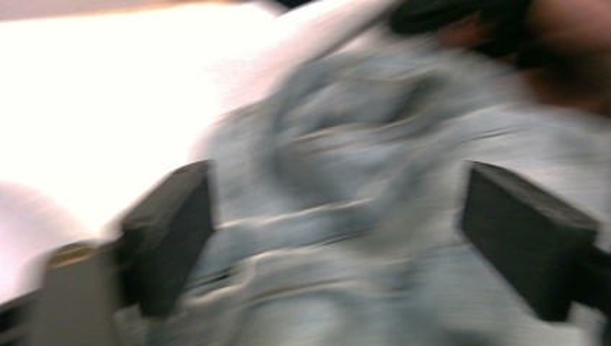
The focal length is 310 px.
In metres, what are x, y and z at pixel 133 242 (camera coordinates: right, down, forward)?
(-0.038, 0.015, 0.068)

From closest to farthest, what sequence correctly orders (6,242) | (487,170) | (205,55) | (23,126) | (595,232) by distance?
(595,232)
(487,170)
(6,242)
(23,126)
(205,55)

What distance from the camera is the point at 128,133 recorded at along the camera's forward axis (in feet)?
0.830

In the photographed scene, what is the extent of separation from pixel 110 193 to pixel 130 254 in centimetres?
16.8

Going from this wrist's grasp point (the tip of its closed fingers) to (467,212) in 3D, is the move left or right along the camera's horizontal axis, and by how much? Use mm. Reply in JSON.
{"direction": "right", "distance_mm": 39}

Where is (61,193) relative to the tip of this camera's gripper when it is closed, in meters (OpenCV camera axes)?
(-0.167, 0.011, 0.088)

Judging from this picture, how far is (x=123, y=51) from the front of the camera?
1.116 ft

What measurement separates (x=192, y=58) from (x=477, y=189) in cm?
35.9

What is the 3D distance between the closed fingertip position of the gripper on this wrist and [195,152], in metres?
0.177

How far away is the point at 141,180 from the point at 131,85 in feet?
0.422

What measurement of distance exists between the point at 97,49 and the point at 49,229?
0.234m

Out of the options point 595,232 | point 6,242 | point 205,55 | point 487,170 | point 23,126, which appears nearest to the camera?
point 595,232

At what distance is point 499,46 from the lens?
7.79 inches

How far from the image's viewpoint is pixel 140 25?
1.289 feet

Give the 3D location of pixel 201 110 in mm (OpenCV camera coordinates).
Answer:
(-100, -60, 298)

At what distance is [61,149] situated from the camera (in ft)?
0.738

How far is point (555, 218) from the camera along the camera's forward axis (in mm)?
68

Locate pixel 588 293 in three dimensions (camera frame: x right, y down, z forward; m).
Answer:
(0.061, 0.026, 0.067)

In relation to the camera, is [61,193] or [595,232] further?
[61,193]

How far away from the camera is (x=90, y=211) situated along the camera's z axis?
0.196 meters

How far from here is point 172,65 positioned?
34.3 centimetres

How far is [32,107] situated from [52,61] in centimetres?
7.8

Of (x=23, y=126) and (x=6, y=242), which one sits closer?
(x=6, y=242)

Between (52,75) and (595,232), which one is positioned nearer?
(595,232)

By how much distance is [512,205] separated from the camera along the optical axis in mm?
78

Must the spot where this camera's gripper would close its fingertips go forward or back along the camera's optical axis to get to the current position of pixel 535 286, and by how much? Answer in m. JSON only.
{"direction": "back", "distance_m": 0.039}
